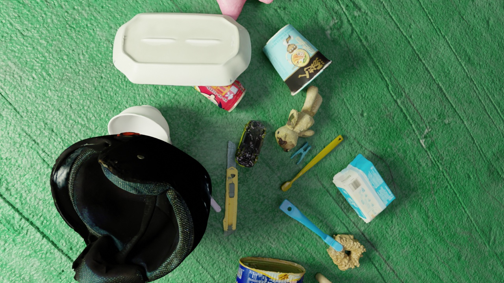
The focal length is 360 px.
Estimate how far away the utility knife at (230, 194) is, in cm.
77.7
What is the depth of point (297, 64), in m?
0.705
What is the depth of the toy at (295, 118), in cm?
79.2
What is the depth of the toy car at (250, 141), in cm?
77.4
